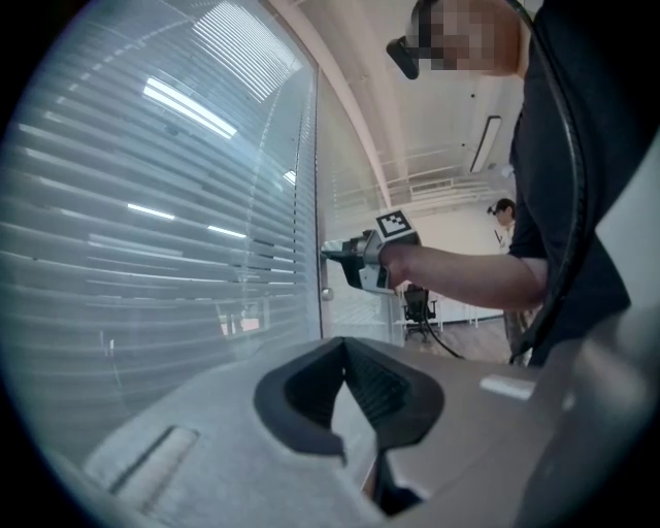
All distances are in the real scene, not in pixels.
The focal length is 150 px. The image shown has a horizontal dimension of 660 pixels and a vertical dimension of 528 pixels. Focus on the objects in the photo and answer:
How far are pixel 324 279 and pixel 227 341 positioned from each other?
0.227 meters

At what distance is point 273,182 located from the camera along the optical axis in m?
0.283

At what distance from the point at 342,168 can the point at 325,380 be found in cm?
77.2

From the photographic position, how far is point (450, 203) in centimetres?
275.0

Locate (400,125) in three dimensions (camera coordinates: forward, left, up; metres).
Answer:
(1.807, -0.985, 2.036)

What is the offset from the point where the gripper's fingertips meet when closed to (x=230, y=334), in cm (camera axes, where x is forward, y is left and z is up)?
(6.6, 14.9, -4.7)

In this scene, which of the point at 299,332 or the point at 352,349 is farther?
the point at 299,332

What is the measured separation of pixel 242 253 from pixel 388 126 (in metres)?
2.764

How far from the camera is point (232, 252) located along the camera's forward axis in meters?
0.199

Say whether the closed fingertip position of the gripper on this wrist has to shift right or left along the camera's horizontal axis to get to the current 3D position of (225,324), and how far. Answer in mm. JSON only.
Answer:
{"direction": "left", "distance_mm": 153}

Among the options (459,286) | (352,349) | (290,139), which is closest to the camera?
(352,349)

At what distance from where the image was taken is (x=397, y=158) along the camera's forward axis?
2458 millimetres

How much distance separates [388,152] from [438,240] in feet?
6.727

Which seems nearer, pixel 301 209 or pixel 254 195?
pixel 254 195

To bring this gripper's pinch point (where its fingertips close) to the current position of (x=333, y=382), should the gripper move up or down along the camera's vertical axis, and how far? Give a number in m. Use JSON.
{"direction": "down", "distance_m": 0.024}

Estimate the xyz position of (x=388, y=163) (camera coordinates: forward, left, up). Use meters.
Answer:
(2.602, -1.008, 1.843)

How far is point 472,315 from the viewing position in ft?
7.887

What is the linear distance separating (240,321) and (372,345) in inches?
7.65

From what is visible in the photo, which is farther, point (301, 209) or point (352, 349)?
point (301, 209)

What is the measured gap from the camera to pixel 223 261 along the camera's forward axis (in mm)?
185

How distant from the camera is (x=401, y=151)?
228.5 cm

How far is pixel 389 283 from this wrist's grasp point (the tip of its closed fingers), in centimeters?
16.9

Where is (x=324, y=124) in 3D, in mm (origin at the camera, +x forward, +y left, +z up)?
(536, 46, 577)

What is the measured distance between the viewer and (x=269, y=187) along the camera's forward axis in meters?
0.274

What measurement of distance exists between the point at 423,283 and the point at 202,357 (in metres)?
0.333

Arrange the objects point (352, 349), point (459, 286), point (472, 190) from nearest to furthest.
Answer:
1. point (352, 349)
2. point (459, 286)
3. point (472, 190)

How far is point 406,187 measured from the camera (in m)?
3.020
